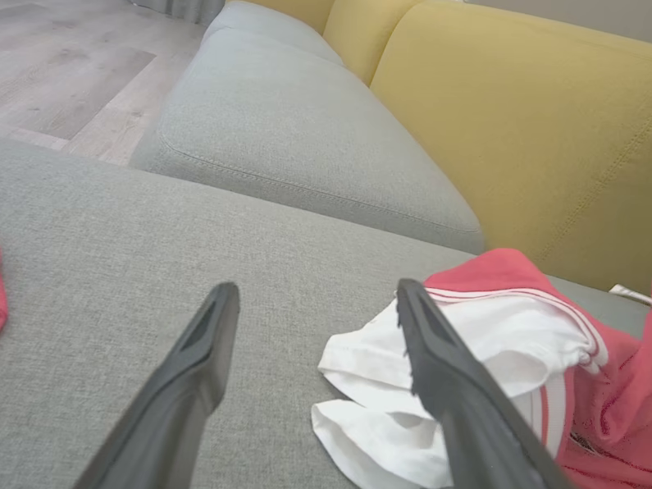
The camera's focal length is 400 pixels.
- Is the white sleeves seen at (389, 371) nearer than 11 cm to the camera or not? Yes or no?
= no
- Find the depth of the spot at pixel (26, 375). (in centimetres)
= 16.8
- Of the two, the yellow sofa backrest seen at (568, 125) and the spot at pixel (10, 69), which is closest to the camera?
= yellow sofa backrest seen at (568, 125)
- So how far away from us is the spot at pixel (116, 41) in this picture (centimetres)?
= 203.8
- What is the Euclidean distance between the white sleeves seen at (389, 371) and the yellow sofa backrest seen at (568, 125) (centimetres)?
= 59.6
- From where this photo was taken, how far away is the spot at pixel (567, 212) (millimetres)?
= 619
